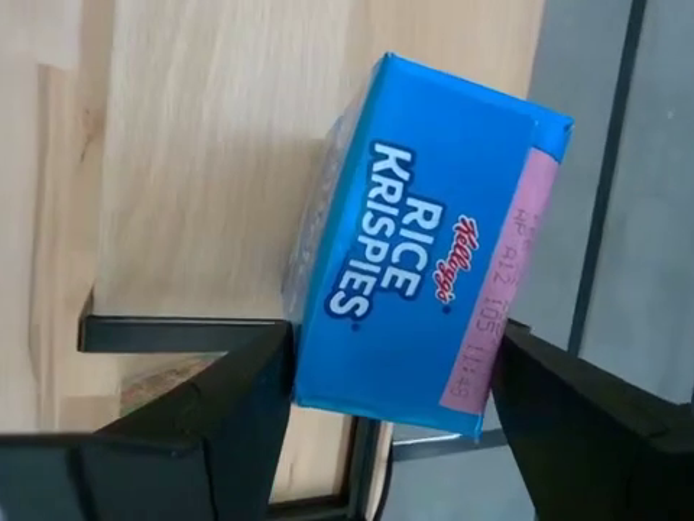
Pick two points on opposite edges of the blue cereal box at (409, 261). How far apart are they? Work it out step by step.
Real span: about 6.8 cm
Edge pixels: (364, 414), (464, 82)
Span in the image = sqrt((464 - 364)^2 + (414 - 82)^2) = 347 px
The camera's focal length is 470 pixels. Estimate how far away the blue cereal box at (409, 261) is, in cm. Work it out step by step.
Distance from the camera = focal length * real span / span in the image = 470 * 6.8 / 347 = 9.2 cm
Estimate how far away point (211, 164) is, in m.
0.188
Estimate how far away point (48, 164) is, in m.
0.290
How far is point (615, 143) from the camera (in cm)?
159.8
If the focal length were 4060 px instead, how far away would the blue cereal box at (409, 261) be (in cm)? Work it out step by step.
Distance from the camera = focal length * real span / span in the image = 4060 * 6.8 / 347 = 79.6 cm
